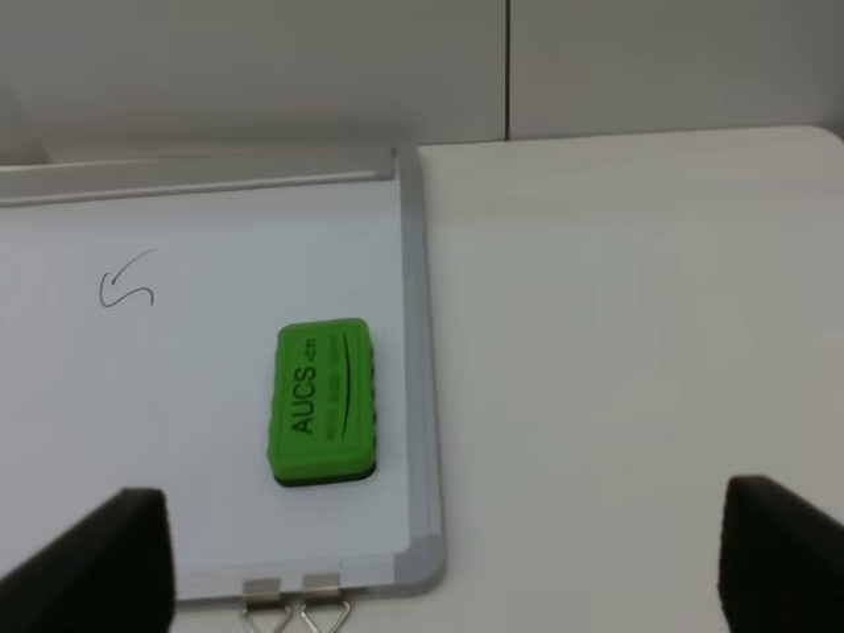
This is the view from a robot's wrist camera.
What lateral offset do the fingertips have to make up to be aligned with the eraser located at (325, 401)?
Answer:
Probably 2.0 in to the left.
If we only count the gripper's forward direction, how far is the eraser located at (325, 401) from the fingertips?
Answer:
It's 11.9 in.
